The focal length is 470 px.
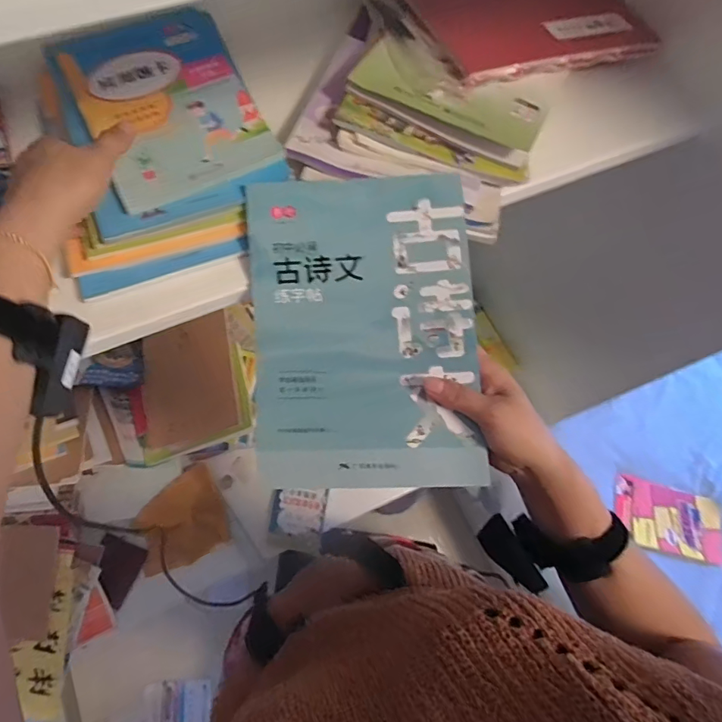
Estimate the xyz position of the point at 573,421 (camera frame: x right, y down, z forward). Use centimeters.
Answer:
(56.5, 16.0, 133.3)

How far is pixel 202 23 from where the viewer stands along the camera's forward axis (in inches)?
17.53

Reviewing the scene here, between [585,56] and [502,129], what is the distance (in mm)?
135

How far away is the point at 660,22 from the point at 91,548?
1121 millimetres

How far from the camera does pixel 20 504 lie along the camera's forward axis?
71.7 centimetres

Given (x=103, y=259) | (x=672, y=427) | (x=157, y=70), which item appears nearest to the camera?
(x=103, y=259)

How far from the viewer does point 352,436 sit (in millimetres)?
387

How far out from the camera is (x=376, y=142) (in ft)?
1.43

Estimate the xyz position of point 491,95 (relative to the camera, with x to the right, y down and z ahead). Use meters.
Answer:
(0.125, -0.256, 0.457)

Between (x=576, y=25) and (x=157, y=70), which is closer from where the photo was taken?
(x=157, y=70)

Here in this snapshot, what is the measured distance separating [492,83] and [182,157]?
303 mm

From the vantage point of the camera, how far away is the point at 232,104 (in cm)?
41.7

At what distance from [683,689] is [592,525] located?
0.16 metres

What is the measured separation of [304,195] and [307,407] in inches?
7.16

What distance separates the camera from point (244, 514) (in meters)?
0.92

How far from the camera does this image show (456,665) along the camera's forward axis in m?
0.26

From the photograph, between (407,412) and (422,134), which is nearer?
(407,412)

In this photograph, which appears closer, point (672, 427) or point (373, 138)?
point (373, 138)

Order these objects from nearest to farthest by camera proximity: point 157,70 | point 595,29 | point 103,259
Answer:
1. point 103,259
2. point 157,70
3. point 595,29

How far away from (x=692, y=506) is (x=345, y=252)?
133.8cm

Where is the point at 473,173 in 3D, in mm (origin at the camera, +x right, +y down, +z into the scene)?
(103, -176, 444)

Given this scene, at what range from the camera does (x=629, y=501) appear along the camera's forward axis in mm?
1316

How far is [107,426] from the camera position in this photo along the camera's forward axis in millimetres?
803
